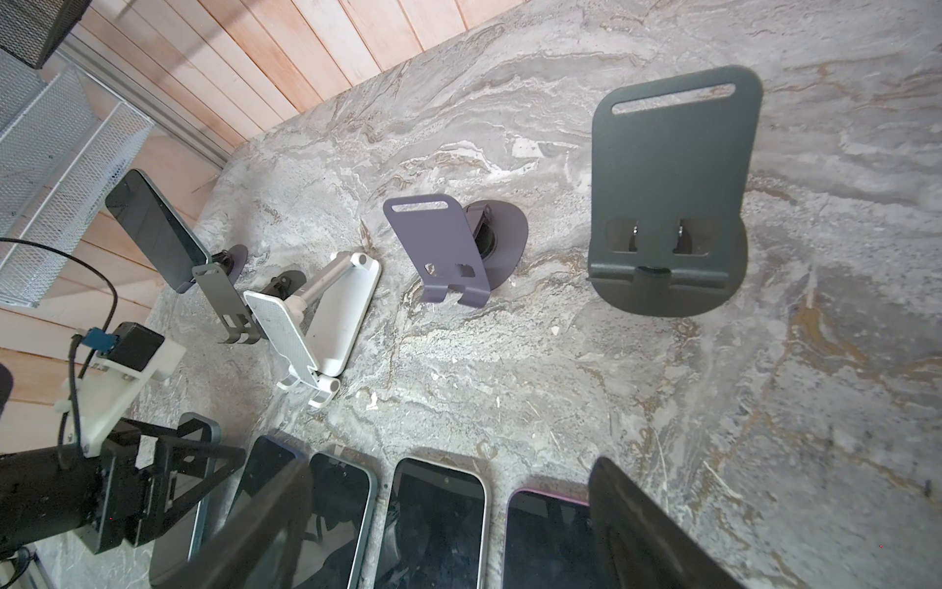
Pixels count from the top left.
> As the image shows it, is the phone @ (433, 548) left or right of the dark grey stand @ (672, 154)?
left
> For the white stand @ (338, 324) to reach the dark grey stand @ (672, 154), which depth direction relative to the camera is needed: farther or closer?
closer
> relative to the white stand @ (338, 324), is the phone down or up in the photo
down
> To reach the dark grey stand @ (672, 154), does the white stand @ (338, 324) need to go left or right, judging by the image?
right
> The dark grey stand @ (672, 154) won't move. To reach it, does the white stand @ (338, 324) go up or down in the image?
up
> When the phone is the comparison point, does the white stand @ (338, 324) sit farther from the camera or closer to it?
farther
